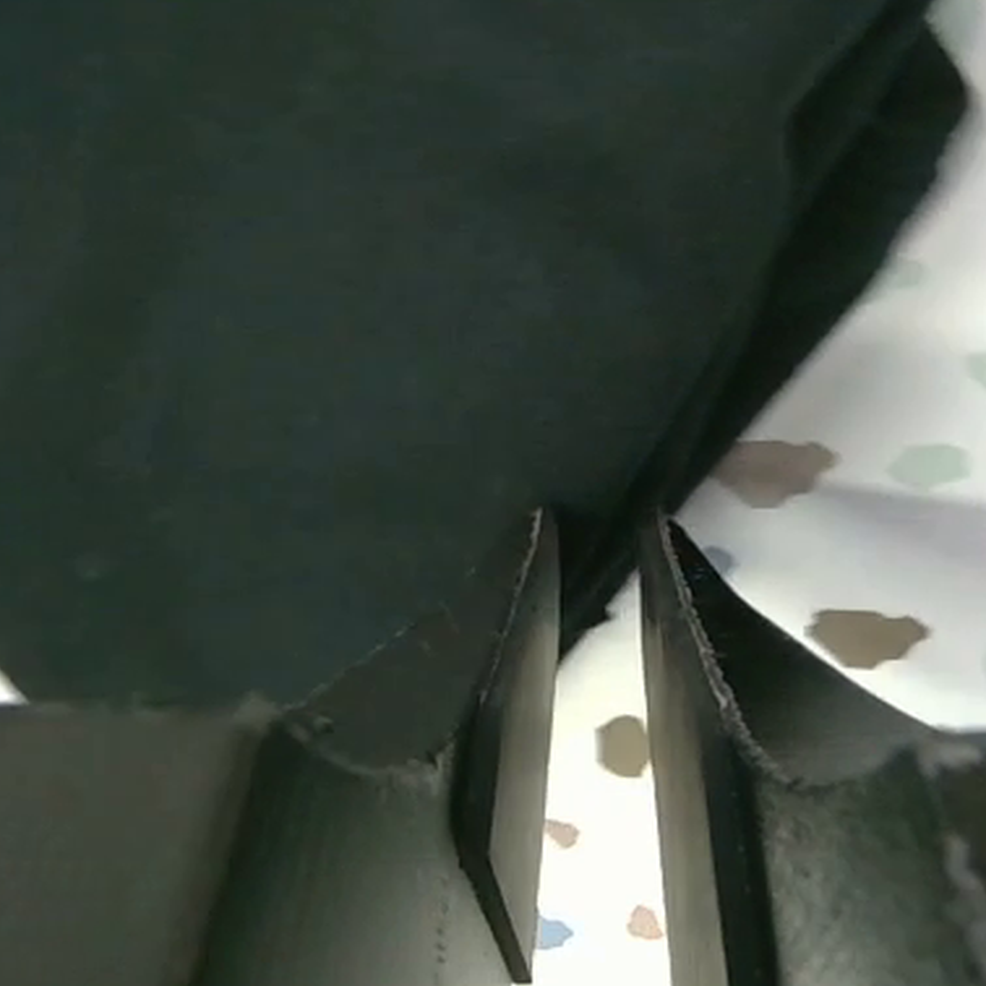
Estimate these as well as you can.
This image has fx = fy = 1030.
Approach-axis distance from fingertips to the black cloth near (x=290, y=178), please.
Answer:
roughly 2.5 inches
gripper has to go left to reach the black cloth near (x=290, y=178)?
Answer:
yes
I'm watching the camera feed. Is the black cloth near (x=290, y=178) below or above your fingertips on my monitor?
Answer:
above
